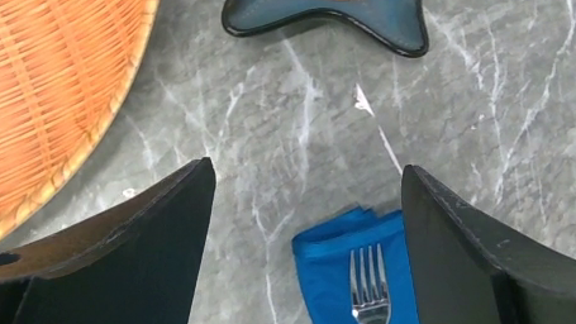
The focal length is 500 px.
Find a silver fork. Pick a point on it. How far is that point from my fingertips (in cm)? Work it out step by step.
Where the fingertips would meet: at (306, 174), depth ≈ 14.9 cm
Silver fork: at (371, 303), depth ≈ 34.2 cm
Ahead = object depth − fingertip depth = 34.2 − 14.9 = 19.3 cm
Right of the fingertips ≈ 3.7 cm
Down from the fingertips ≈ 11.2 cm
Total distance = √(ahead² + right² + down²) = √(19.3² + 3.7² + 11.2²) = 22.6 cm
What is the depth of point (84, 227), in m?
0.09
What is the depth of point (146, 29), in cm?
29.9
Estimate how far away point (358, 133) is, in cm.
37.0
